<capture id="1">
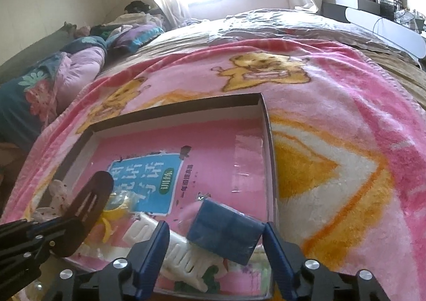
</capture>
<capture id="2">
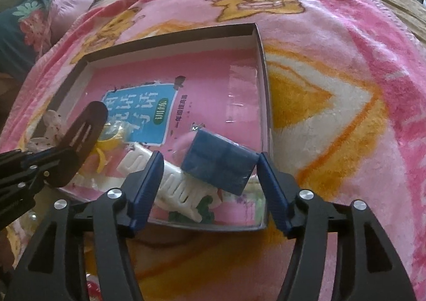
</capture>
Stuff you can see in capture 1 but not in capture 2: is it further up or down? Up.
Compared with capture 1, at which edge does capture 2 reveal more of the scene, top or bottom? Bottom.
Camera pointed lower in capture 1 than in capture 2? No.
